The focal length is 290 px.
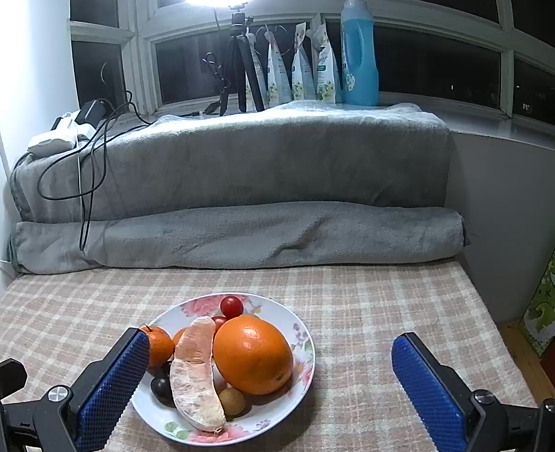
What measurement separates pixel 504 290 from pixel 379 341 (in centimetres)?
43.0

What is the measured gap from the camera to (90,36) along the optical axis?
66.4 centimetres

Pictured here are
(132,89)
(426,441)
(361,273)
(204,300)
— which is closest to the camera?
(426,441)

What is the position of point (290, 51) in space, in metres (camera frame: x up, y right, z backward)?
(0.476, 0.039, -0.693)

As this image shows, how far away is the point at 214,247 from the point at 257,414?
258 millimetres

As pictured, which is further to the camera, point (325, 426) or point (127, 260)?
point (127, 260)

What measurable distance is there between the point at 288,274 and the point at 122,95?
1.037m

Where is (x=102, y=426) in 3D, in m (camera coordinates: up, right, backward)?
(-0.058, -0.052, -0.059)

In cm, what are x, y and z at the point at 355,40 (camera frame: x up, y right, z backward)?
(44.1, 18.6, -57.4)

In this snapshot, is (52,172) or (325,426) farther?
(52,172)

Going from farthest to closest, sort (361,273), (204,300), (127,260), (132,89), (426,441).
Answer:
(132,89) > (127,260) > (361,273) > (204,300) > (426,441)

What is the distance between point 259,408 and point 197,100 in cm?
114.9

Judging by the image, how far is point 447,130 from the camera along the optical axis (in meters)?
0.355

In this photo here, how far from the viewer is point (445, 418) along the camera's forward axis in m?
0.061

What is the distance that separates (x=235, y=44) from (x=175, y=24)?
711 millimetres

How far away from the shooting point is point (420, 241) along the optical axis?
374 mm

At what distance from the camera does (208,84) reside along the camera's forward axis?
1087mm

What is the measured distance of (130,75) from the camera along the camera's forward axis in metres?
0.959

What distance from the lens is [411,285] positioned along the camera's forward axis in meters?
0.353

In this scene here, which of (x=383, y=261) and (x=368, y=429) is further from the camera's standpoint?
(x=383, y=261)

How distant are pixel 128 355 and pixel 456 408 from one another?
10.7 centimetres

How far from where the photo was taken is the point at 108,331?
31.0 cm

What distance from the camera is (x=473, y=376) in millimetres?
214
